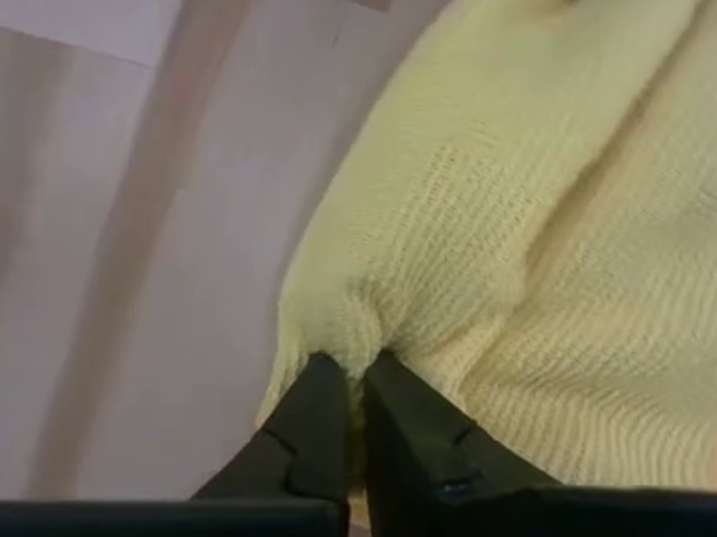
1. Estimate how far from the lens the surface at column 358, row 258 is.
104 millimeters.
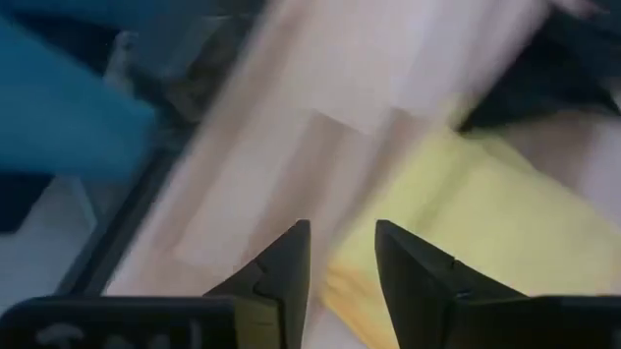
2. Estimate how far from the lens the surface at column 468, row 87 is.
213 millimeters.
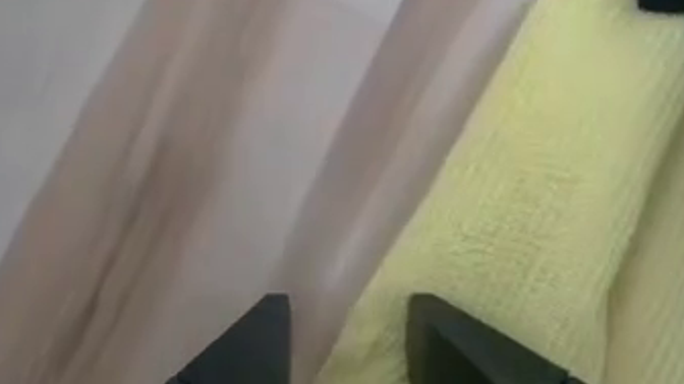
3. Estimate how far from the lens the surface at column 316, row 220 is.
124 millimeters.
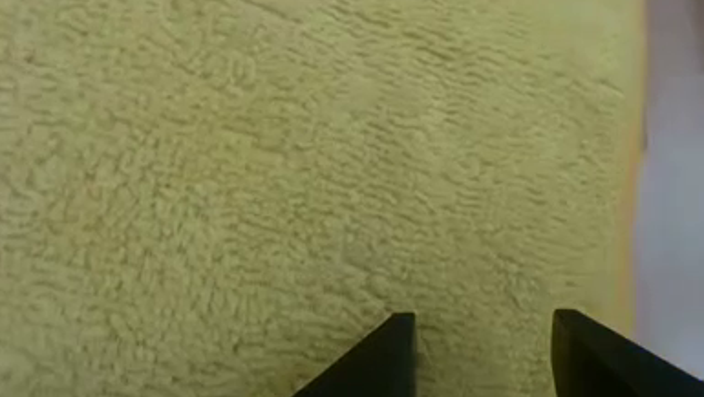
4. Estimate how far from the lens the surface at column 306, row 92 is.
118 millimeters.
